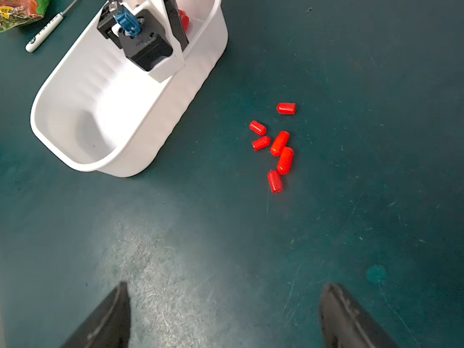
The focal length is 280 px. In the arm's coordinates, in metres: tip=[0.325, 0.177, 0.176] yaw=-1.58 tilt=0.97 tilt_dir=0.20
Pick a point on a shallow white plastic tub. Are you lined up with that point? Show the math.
Shallow white plastic tub: at (104, 113)
Going straight down, the gripper lands at: (276, 304)
Gap right in the image: about -0.218 m
Gap up in the image: about 0.216 m
Image right, in the arm's axes = (cos(yaw), sin(yaw)) = (cos(-1.58), sin(-1.58)) = (-0.009, -1.000)
Image up, in the arm's axes = (-sin(yaw), cos(yaw)) = (1.000, -0.009)
Move = gap right * image right + gap up * image up = -0.218 * (-0.009, -1.000) + 0.216 * (1.000, -0.009) = (0.218, 0.216) m
New position = tip + move = (0.325, 0.177) + (0.218, 0.216) = (0.543, 0.393) m
Length of the move = sqrt(0.218^2 + 0.216^2) = 0.307 m
Lined up (within 0.02 m)? 0.307 >= 0.02, so no
